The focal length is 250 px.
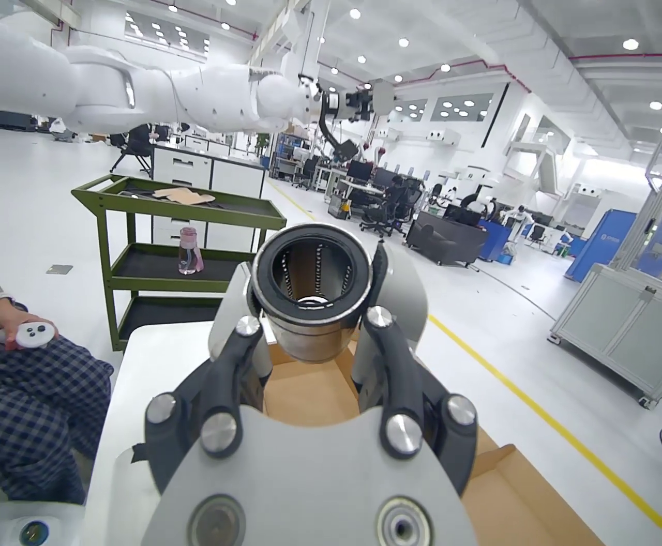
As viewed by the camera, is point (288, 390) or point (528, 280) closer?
point (288, 390)

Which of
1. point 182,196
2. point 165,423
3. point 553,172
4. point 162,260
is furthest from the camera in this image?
point 553,172

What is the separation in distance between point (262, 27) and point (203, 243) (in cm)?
617.6

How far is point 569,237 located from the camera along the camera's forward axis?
5031mm

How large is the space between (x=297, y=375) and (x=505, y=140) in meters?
5.585

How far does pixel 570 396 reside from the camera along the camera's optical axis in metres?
1.552

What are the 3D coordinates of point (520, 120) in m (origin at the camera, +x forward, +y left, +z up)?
(4.098, -3.514, 2.525)

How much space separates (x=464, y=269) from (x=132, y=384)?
13.269ft

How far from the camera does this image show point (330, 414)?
18.73 inches

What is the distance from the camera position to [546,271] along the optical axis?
453.5 centimetres

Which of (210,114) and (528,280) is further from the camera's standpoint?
(528,280)

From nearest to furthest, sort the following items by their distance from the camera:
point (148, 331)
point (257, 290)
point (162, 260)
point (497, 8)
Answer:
point (257, 290)
point (148, 331)
point (162, 260)
point (497, 8)

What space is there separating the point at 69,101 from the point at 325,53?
717.4 centimetres

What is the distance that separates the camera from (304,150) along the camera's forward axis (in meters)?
5.961

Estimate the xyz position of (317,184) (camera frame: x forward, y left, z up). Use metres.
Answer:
(6.086, 0.127, 1.937)

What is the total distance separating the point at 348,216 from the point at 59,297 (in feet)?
13.626

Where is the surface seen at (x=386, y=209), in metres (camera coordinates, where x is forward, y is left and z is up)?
(4.537, -1.173, 0.982)

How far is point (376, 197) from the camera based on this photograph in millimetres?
4669

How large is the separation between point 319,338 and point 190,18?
26.915 feet

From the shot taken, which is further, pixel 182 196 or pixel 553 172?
pixel 553 172

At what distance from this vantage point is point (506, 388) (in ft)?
4.977

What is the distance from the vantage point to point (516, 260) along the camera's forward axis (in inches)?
189.24

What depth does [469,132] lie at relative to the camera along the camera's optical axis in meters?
4.892
